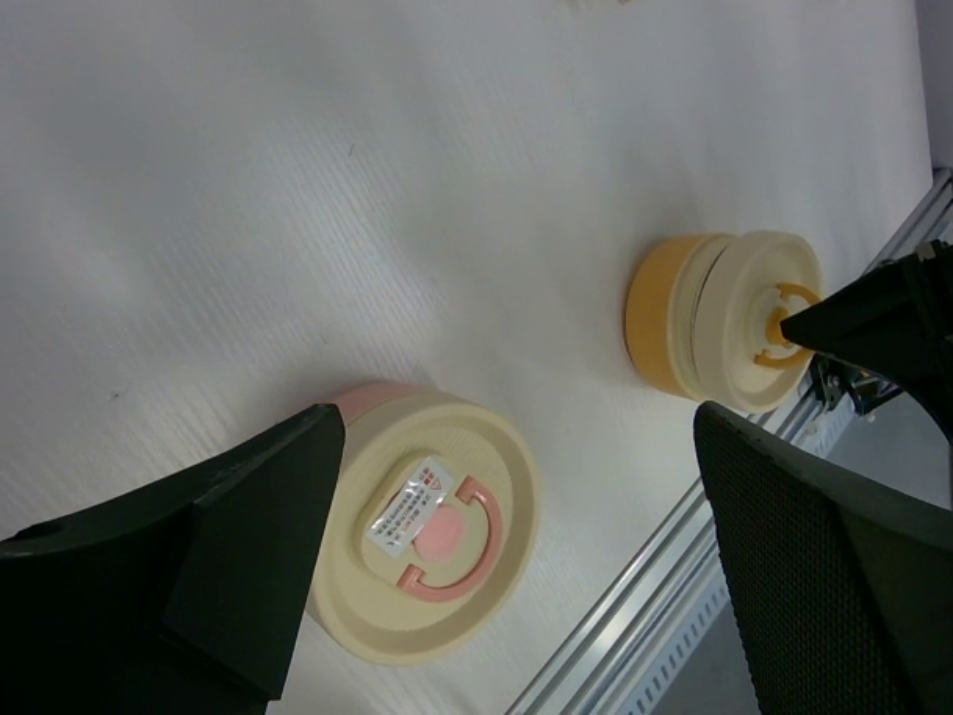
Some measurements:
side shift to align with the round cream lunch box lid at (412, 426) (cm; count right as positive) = -4.1
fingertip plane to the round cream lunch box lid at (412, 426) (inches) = 2.1
